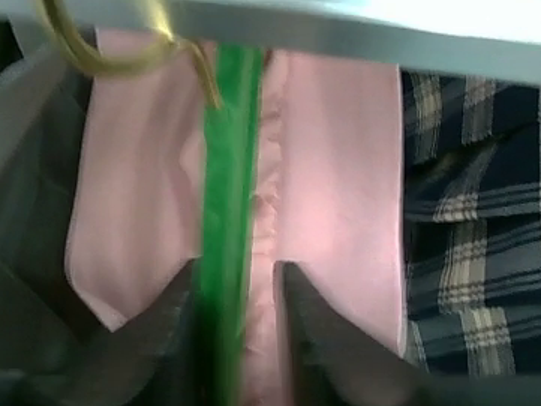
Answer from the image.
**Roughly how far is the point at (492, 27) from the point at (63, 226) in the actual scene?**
Approx. 21.1 centimeters

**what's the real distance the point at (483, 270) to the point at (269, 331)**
Approx. 28.0 centimeters

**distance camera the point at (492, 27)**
Approx. 7.5 centimeters

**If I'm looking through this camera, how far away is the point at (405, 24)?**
Approx. 7.5 centimeters

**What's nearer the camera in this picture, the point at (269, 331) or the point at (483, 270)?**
The point at (269, 331)

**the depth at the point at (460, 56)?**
Approx. 7.7 centimeters

